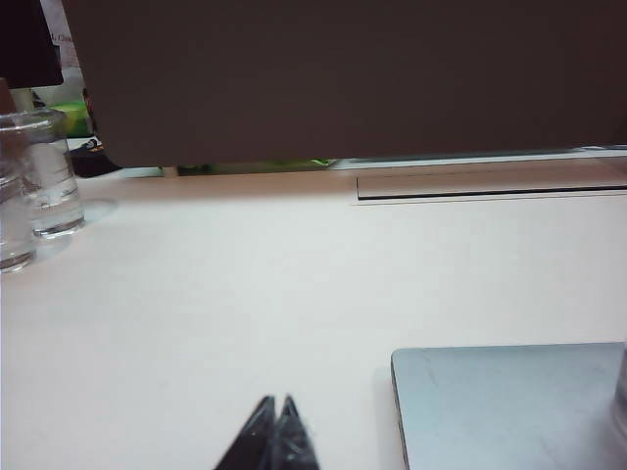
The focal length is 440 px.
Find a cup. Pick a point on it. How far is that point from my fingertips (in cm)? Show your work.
Where the fingertips would meet: at (278, 414), depth ≈ 9.5 cm
Cup: at (33, 141), depth ≈ 53.0 cm
Forward = object depth − fingertip depth = 53.0 − 9.5 = 43.5 cm
Right of the fingertips ≈ -33.2 cm
Down from the fingertips ≈ -15.0 cm
Straight-line distance = √(forward² + right² + down²) = √(43.5² + (-33.2)² + (-15.0)²) = 56.7 cm
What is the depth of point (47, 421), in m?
0.308
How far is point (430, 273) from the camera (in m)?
0.445
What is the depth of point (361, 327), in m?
0.376
